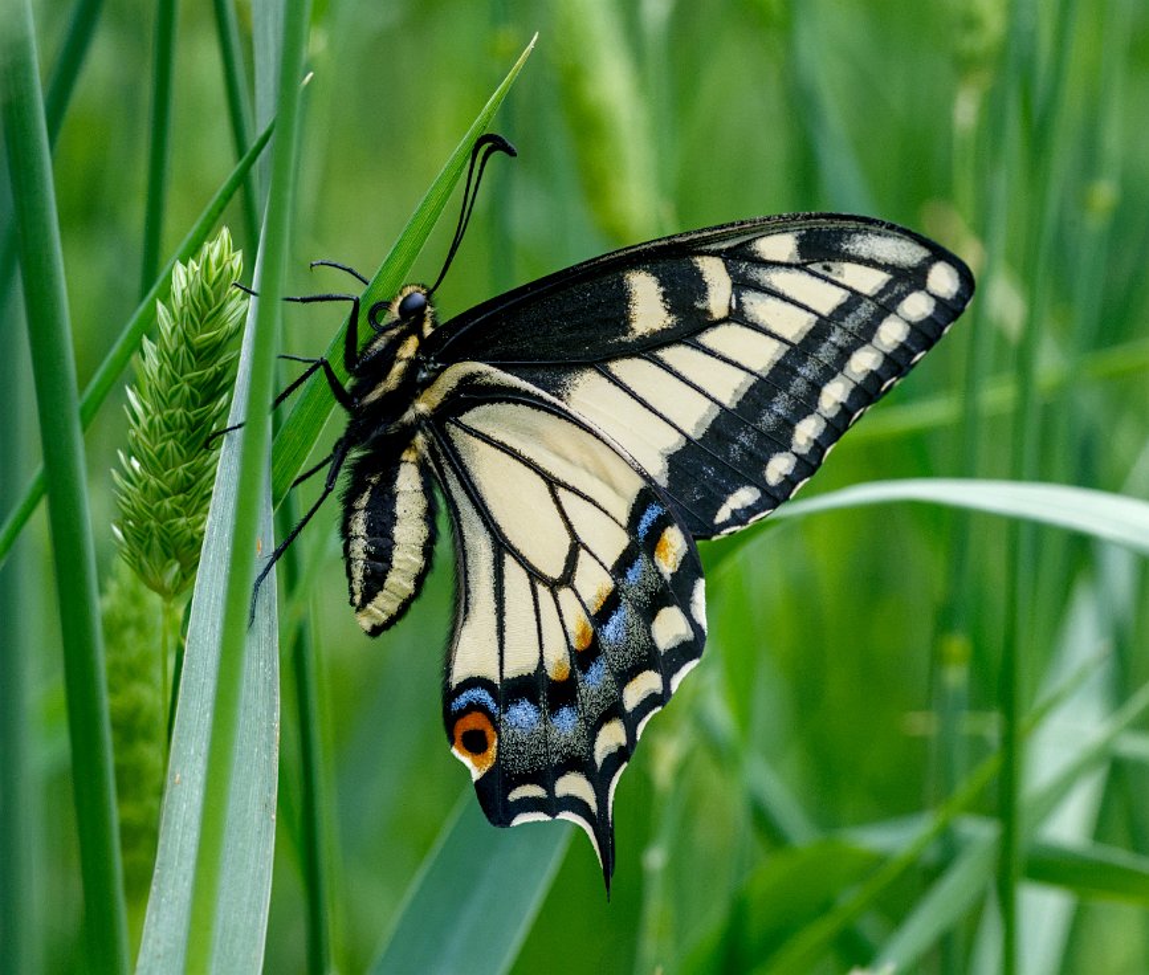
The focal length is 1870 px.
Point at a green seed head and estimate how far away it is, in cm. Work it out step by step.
Position in the image: (179, 419)
Endpoints: (150, 586), (224, 228)
Size in the image = √((224 - 150)² + (586 - 228)²) = 366 px
Real size ≈ 2.8 cm
Depth = focal length · real size / size in the image = 1870 · 2.8 / 366 = 14.3 cm
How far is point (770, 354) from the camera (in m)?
0.208
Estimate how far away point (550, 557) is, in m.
0.214
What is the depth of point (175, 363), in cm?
14.3
